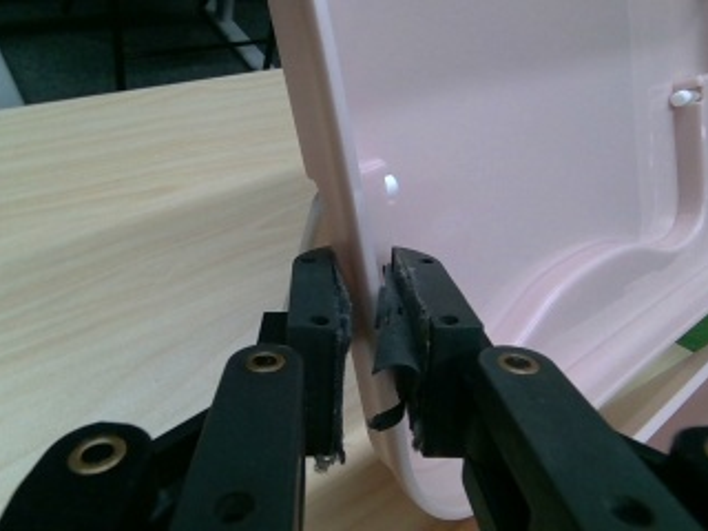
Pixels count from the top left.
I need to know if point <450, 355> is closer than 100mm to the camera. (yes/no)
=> Yes
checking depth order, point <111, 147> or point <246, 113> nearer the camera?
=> Point <111, 147>
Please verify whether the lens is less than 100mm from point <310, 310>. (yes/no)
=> Yes
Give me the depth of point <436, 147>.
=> 170mm
